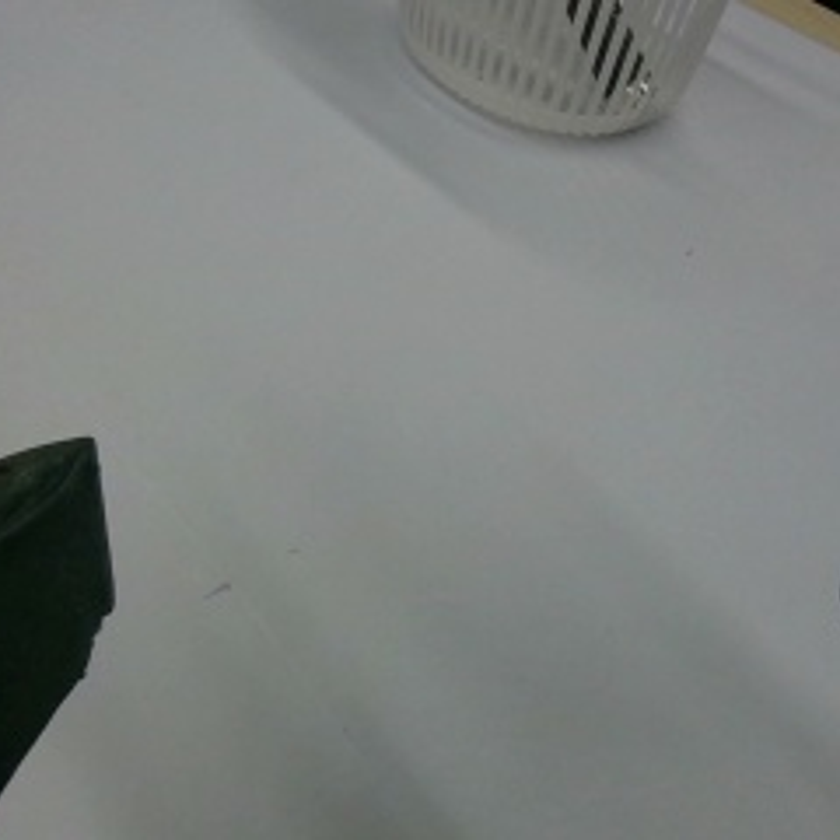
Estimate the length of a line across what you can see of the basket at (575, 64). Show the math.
True size: about 10.2 cm
Opposite edges: (425, 68), (694, 68)
Apparent size = 694 - 425 = 269 px
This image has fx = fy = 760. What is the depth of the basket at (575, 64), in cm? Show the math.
Distance from the camera = focal length * true size / apparent size = 760 * 10.2 / 269 = 28.8 cm
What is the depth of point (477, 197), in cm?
26.7
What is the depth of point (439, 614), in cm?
17.3
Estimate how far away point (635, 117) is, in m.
0.291
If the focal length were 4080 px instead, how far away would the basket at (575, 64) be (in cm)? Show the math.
Distance from the camera = focal length * true size / apparent size = 4080 * 10.2 / 269 = 154.7 cm
